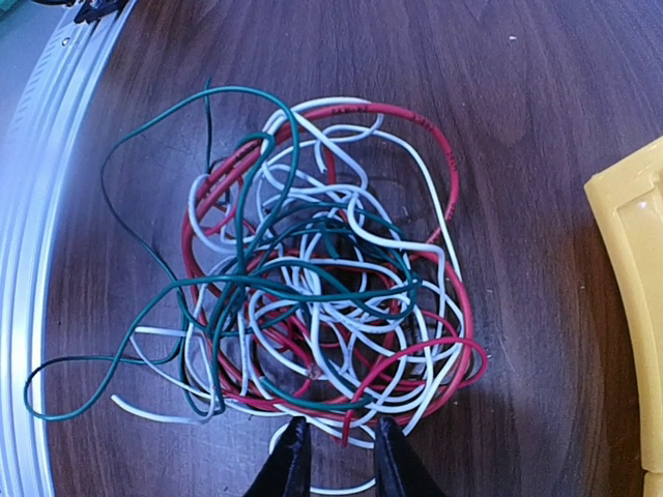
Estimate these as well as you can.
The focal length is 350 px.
Point to the table.
(540,124)
Calculate the distance from point (612,432) to point (179,243). Use cm.
22.2 cm
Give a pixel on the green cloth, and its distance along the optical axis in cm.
I can't find the green cloth in this picture.
